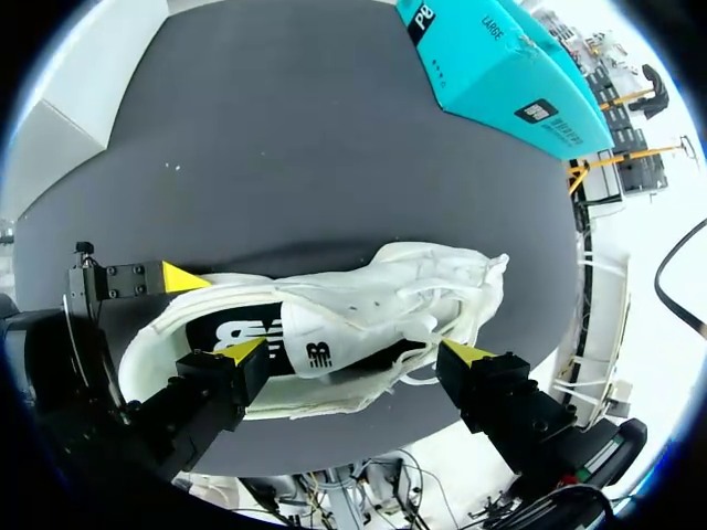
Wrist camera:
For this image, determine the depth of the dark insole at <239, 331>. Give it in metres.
0.136 metres
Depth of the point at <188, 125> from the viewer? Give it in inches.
6.2 inches
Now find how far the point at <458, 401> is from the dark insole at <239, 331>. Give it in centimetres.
13.3 centimetres
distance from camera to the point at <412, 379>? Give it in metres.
0.212 metres
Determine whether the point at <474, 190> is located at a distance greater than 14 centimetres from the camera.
yep
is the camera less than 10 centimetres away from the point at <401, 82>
nope
